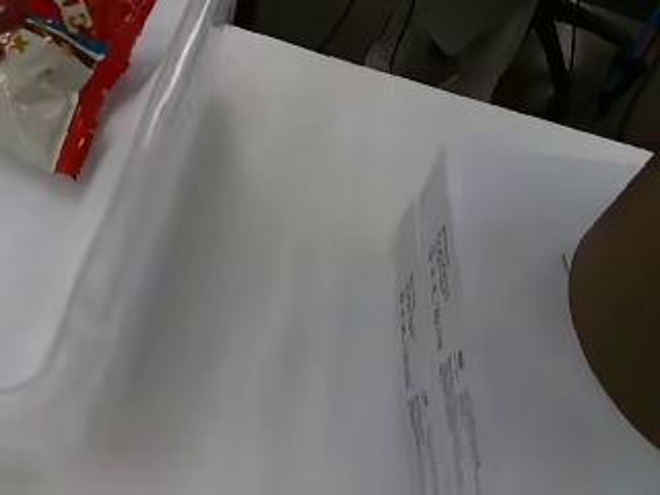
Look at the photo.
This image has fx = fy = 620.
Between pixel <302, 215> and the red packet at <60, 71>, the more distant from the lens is pixel <302, 215>.
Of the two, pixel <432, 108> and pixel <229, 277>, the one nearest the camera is pixel <229, 277>.
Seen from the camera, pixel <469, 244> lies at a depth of 12 inches.
